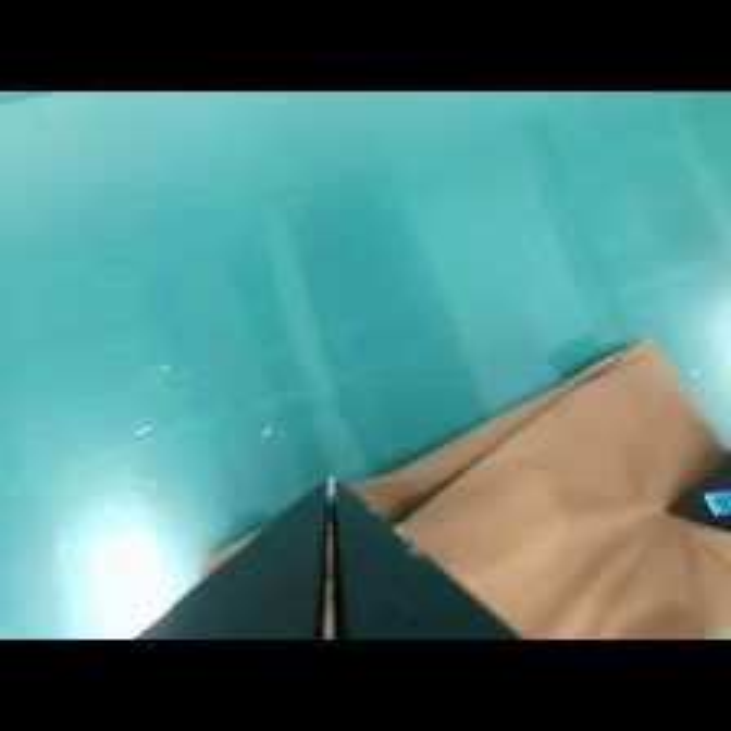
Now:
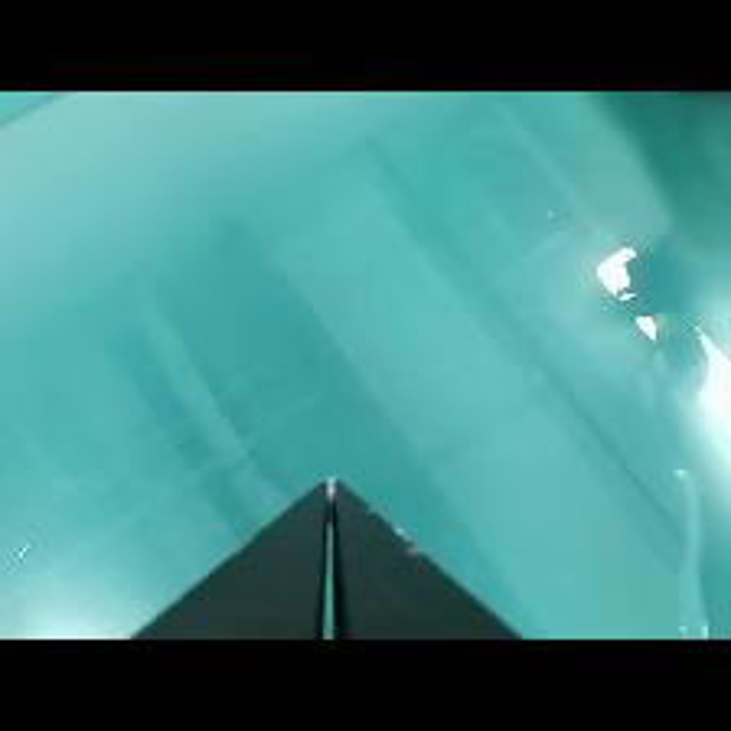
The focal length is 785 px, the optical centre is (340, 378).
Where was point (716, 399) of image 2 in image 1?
out of view
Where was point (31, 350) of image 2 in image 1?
[311, 251]
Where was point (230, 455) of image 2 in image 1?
[479, 401]
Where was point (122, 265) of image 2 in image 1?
[412, 191]
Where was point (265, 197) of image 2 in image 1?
[564, 159]
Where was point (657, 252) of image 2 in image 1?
out of view
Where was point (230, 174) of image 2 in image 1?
[533, 127]
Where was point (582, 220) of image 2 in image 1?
out of view
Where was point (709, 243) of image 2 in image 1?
out of view
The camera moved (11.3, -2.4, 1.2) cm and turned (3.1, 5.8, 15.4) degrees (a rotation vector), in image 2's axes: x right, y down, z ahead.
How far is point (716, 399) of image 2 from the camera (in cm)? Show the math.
Same point in image 1: out of view, so can't triangulate
Estimated depth: about 53.2 cm
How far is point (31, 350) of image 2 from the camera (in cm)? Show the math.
Same point in image 1: (311, 251)
Lens distortion: small
With the camera's turn undone = (311, 251) rotated by (-3.1, -5.8, -15.4) degrees = (205, 316)
Shift in x = 205 - 31 = 174 px
Pixels from centre = 205 - 340 = -135 px
Depth = (focal length * move right - pixels from centre * move ahead) / shift = (785 * 11.3 - (-135) * 1.2) / 174 = (8870.5 - (-162)) / 174 = 9032.5 / 174 = 51.9 cm
